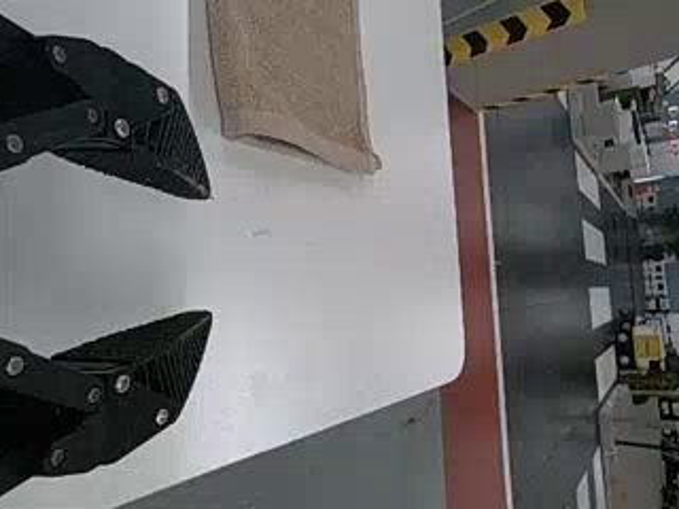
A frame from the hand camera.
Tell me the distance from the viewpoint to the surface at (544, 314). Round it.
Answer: 156 in.
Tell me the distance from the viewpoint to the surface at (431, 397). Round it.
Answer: 84 in.
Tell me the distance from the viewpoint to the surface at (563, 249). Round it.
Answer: 193 in.
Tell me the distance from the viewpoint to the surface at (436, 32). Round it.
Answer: 23 in.
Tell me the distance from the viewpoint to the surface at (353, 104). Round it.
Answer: 15 in.
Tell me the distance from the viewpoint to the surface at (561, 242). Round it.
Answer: 188 in.
